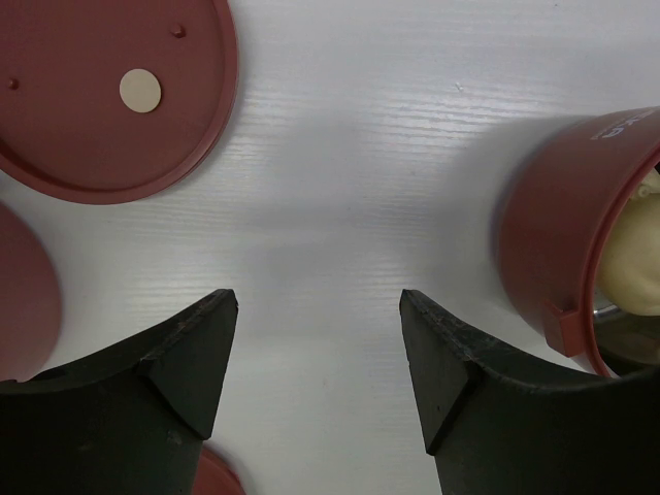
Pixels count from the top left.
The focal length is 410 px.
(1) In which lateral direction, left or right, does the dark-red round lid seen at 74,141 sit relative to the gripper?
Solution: Left for the dark-red round lid seen at 74,141.
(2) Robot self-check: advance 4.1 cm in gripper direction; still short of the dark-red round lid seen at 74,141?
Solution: yes
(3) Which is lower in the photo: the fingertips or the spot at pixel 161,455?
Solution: In the photo, the spot at pixel 161,455 appears lower than the fingertips.
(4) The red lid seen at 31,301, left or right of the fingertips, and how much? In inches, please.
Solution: 6.1 in to the left to line up with the red lid seen at 31,301.
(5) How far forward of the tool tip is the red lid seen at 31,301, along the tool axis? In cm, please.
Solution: 3.3 cm more.
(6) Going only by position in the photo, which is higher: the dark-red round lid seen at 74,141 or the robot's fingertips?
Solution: The dark-red round lid seen at 74,141 is higher in the photo.
